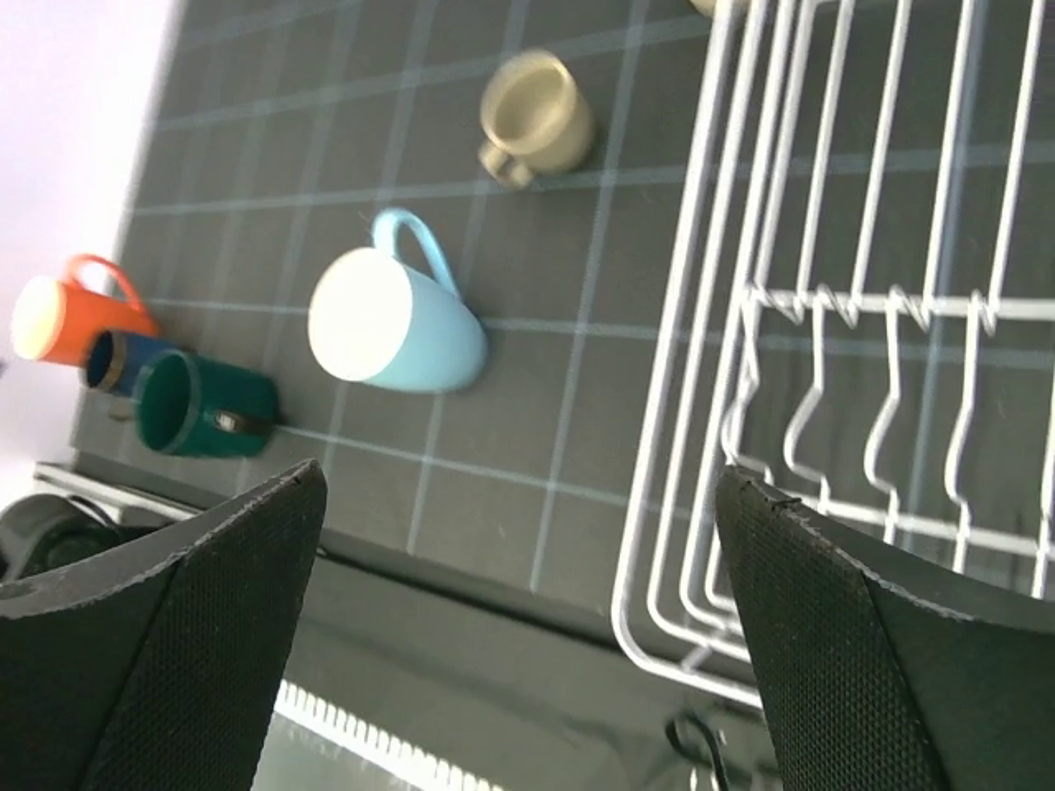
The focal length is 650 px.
Planning a pinch grasp: is the dark teal mug near (200, 404) narrower than the 5 inches finger gap?

yes

longest dimension the dark teal mug near (200, 404)
Tell me briefly.

4.6 inches end to end.

What depth would a depth sensor at the camera report for the dish rack near (767, 37)? Tell me briefly.

Approximately 16.1 inches.

What's the camera depth reading for the dark teal mug near (200, 404)? Answer in a sentence.

The dark teal mug near (200, 404) sits about 20.2 inches away.

